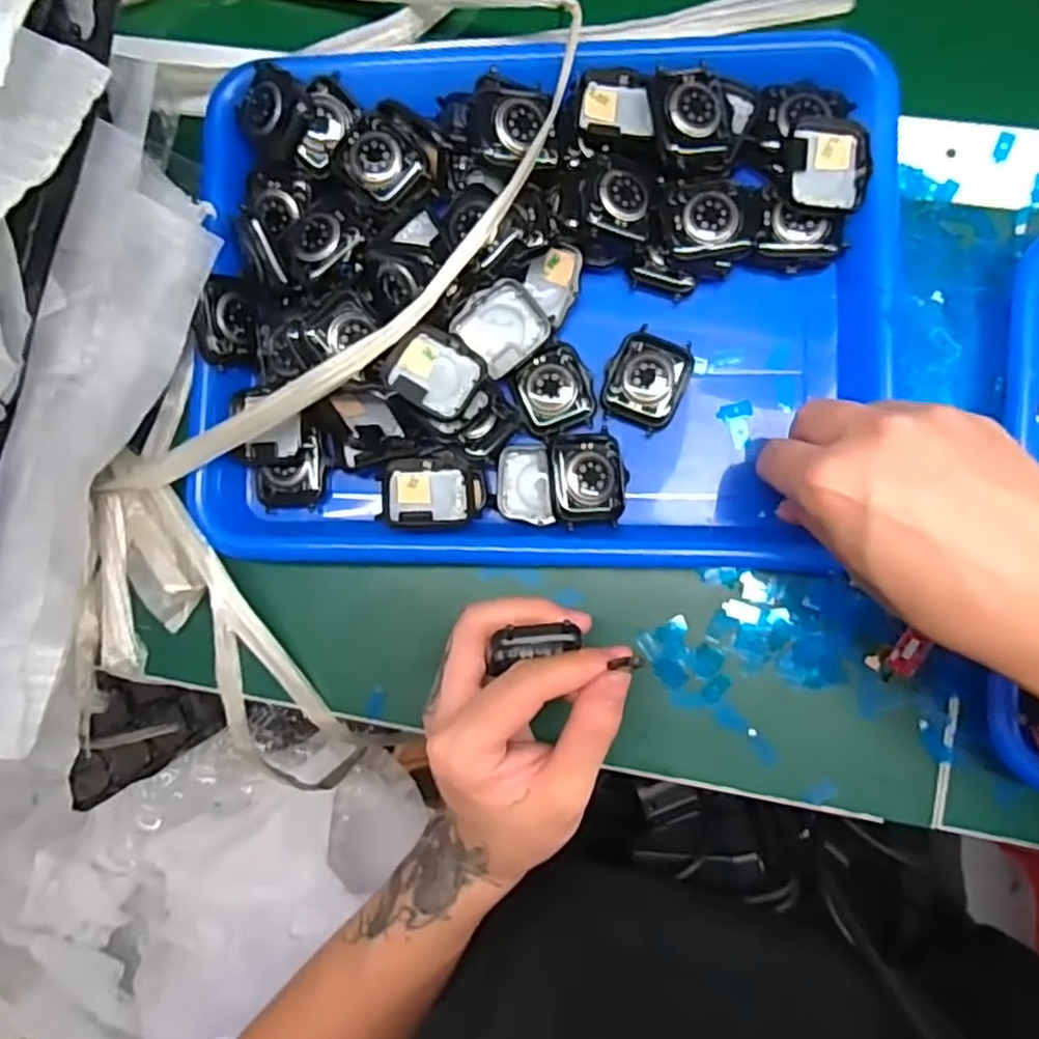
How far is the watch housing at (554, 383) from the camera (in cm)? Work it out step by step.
Opposite edges: (546, 346), (572, 428)
Real size ≈ 4.2 cm
Size in pixels = √((572 - 546)² + (428 - 346)²) = 86 px
Focal length ≈ 720 px
Distance from the camera = focal length × real size / size in pixels = 720 × 4.2 / 86 = 35.2 cm
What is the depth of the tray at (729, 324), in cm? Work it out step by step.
Opposite edges: (216, 266), (897, 266)
Real size ≈ 32.8 cm
Size in pixels = 897 - 216 = 681 px
Distance from the camera = focal length × real size / size in pixels = 720 × 32.8 / 681 = 34.7 cm
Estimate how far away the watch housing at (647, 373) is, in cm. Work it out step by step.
Opposite edges: (663, 338), (626, 421)
Real size ≈ 4.4 cm
Size in pixels = √((663 - 626)² + (421 - 338)²) = 91 px
Distance from the camera = focal length × real size / size in pixels = 720 × 4.4 / 91 = 34.8 cm
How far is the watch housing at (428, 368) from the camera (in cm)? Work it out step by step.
Opposite edges: (398, 347), (473, 399)
Real size ≈ 4.3 cm
Size in pixels = √((473 - 398)² + (399 - 347)²) = 91 px
Distance from the camera = focal length × real size / size in pixels = 720 × 4.3 / 91 = 34.0 cm
